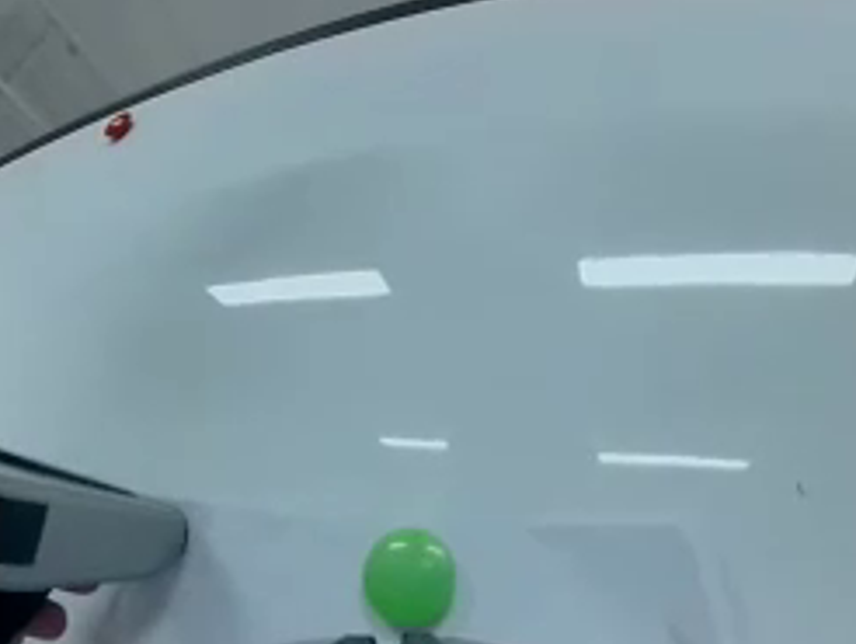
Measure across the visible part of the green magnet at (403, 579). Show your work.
Actual span ≈ 2.8 cm
Opposite edges: (363, 579), (454, 579)
Span in pixels = 454 − 363 = 91 px
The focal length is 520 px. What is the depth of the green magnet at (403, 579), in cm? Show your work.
Depth = focal length × actual span / span in pixels = 520 × 2.8 / 91 = 16.0 cm
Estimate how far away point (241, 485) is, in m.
0.195
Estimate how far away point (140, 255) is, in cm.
29.7
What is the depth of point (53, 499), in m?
0.137
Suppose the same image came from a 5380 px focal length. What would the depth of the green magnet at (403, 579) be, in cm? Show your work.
Depth = focal length × actual span / span in pixels = 5380 × 2.8 / 91 = 165.5 cm
